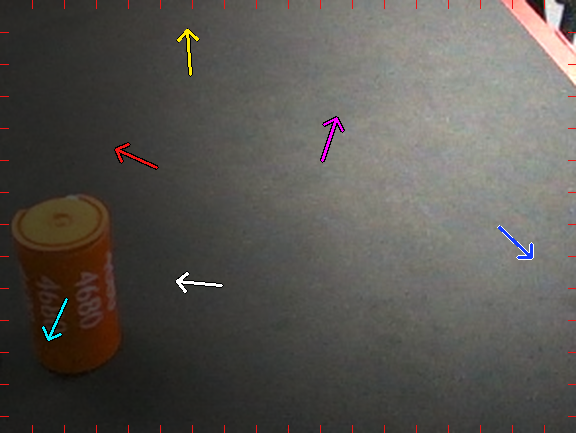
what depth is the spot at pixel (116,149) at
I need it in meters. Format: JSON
{"value_m": 0.592}
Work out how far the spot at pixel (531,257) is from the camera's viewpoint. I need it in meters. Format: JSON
{"value_m": 0.505}
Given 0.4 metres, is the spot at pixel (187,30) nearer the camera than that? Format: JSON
{"value": false}
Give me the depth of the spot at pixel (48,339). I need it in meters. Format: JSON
{"value_m": 0.378}
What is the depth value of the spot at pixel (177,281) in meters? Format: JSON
{"value_m": 0.459}
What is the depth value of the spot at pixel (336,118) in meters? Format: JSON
{"value_m": 0.662}
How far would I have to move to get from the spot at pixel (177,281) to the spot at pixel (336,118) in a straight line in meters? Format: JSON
{"value_m": 0.258}
